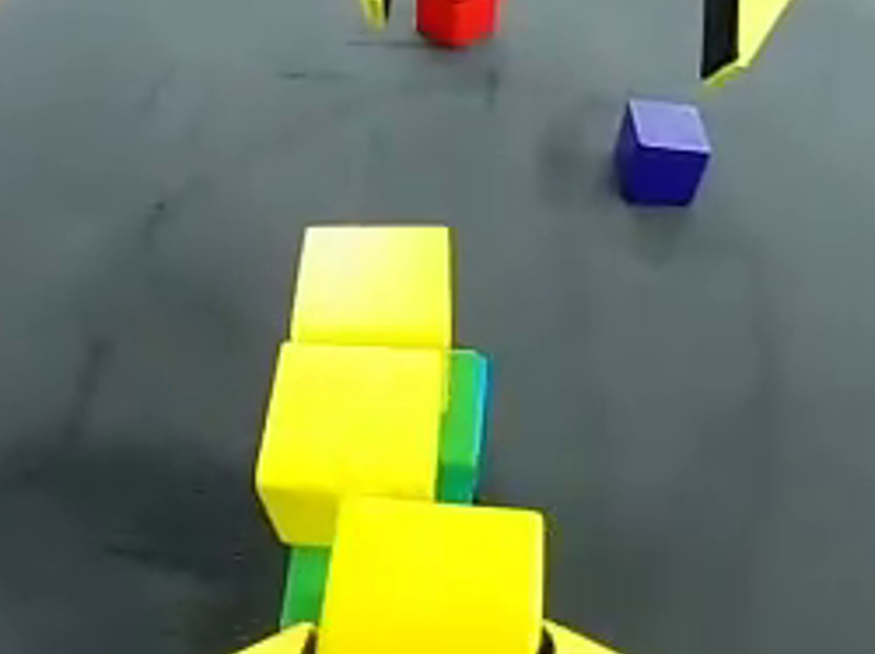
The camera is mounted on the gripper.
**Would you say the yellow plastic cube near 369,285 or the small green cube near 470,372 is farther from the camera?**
The small green cube

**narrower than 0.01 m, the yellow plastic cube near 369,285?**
No

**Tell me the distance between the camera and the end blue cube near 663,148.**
0.265 m

